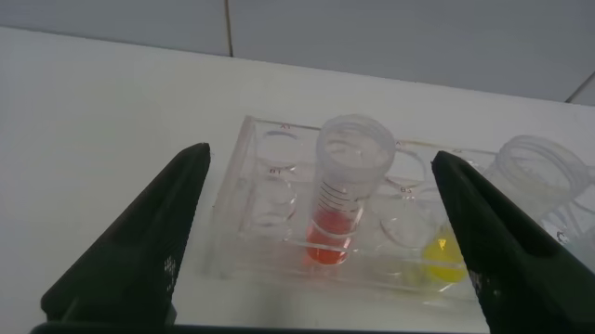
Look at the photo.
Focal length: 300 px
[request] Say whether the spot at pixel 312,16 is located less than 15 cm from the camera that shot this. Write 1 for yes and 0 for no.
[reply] 0
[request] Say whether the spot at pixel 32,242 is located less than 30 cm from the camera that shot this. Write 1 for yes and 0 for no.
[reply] 1
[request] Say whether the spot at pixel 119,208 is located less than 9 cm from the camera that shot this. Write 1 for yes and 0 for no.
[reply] 0
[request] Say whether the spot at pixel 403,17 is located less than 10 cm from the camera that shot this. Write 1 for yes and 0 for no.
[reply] 0
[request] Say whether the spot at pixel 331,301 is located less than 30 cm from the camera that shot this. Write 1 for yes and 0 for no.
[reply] 1
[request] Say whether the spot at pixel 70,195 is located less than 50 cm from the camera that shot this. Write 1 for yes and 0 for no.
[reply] 1
